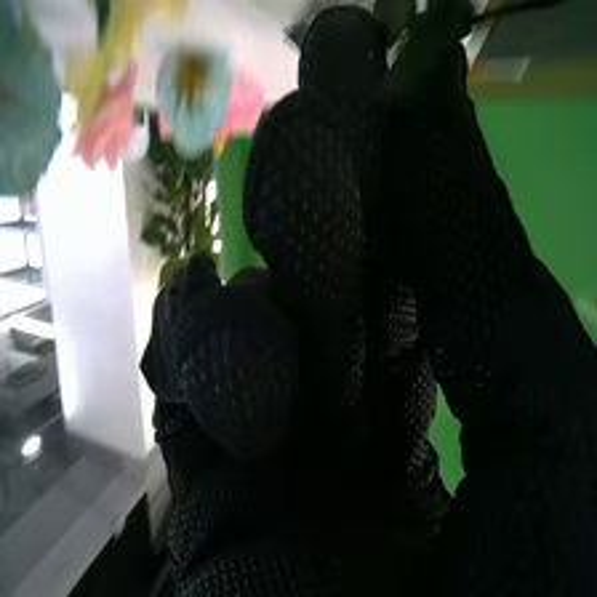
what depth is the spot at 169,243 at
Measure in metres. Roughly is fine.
2.81 m
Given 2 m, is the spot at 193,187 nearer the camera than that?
no
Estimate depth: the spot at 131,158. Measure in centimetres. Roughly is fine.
242 cm
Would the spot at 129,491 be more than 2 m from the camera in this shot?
yes
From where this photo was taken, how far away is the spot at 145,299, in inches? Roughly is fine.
108 in
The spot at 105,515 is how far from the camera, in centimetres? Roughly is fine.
265 cm
